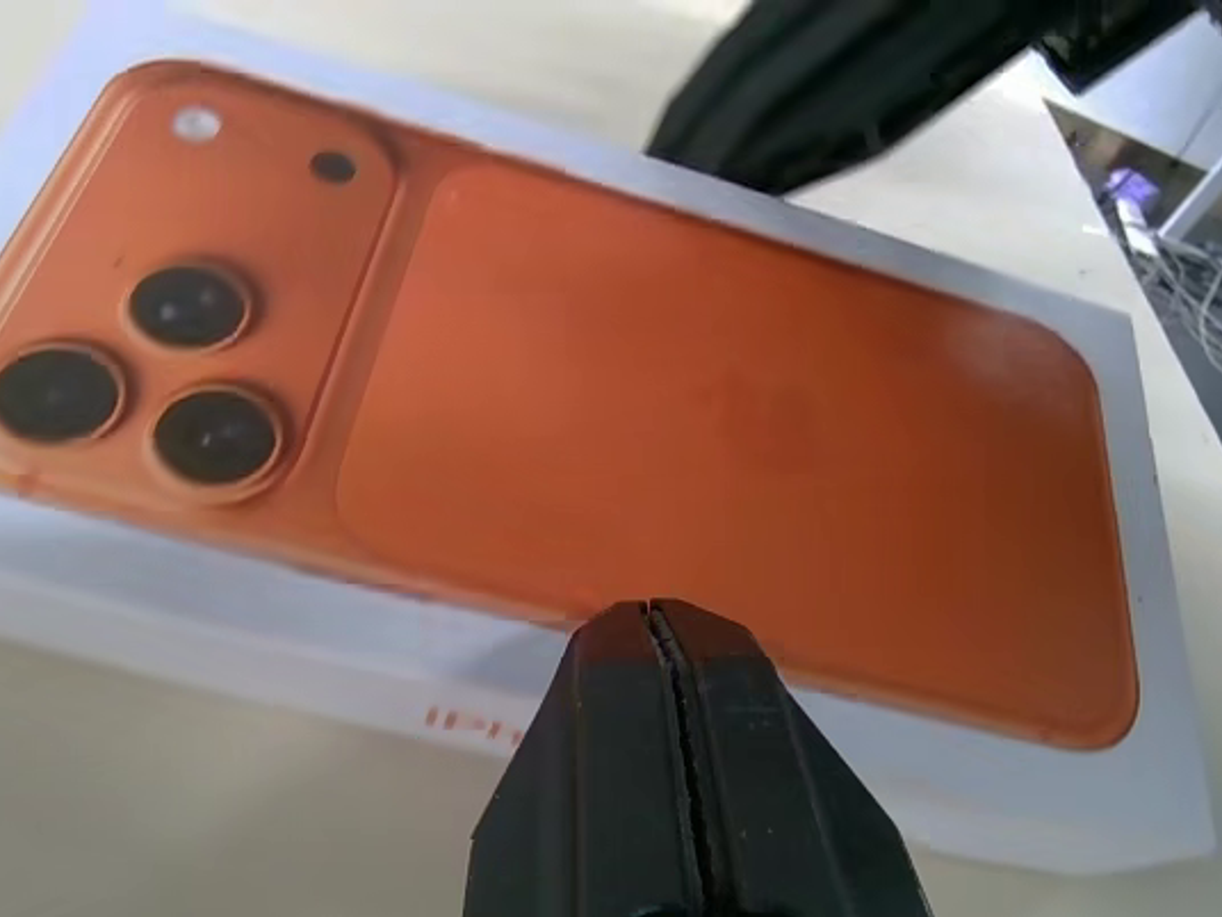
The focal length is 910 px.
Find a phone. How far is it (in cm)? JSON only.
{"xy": [333, 341], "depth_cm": 11.5}
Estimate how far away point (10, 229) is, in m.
0.114
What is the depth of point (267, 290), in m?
0.116
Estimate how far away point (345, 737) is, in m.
0.112
